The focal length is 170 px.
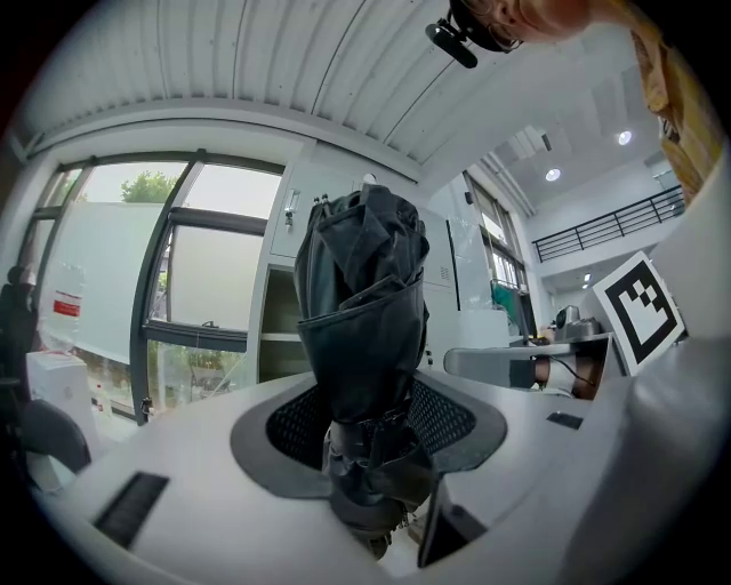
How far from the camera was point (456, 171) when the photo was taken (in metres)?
1.501

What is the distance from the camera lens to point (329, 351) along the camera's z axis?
0.079 metres

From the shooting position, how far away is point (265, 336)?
1.596 feet

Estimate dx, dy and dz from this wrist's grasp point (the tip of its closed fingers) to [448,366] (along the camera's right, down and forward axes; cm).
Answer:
(7.0, 2.0, 3.8)

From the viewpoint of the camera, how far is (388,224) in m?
0.096

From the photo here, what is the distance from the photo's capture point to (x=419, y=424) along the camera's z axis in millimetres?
86

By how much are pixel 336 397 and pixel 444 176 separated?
2.161 metres

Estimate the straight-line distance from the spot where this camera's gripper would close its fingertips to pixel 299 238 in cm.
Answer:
54.3

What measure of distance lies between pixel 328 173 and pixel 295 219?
0.294 m

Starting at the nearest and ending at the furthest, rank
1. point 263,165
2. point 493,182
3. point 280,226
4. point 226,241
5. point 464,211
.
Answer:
point 280,226
point 226,241
point 263,165
point 464,211
point 493,182

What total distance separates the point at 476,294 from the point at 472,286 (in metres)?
0.074

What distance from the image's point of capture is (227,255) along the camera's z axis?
1.108 metres

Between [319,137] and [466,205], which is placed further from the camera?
[466,205]

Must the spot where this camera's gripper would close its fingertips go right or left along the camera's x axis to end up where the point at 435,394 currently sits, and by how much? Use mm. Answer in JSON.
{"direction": "right", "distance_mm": 27}

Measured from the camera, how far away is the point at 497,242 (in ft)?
10.267

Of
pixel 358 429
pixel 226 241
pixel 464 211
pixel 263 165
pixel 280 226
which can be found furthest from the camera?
pixel 464 211

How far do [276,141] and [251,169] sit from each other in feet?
1.223

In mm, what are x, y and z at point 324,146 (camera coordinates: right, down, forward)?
(-376, -1305, 1285)

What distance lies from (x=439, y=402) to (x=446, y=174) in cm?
213.0

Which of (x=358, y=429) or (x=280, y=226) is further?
(x=280, y=226)

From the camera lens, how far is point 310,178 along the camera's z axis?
607 mm

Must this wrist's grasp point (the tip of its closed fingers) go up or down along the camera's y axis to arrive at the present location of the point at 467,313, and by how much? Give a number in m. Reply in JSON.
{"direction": "down", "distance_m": 0.081}

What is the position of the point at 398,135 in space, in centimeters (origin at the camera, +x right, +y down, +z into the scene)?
(32.1, -156.1, 138.1)

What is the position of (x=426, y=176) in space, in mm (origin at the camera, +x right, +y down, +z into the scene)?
(670, -1259, 1656)

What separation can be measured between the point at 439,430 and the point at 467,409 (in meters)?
0.027

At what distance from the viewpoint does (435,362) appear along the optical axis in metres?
0.694

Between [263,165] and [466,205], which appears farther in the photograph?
[466,205]
